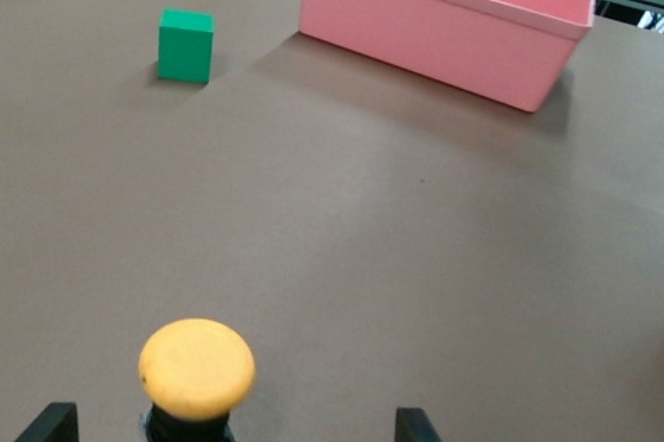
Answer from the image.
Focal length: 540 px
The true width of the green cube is 4.8 centimeters.
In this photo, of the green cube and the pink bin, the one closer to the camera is the green cube.
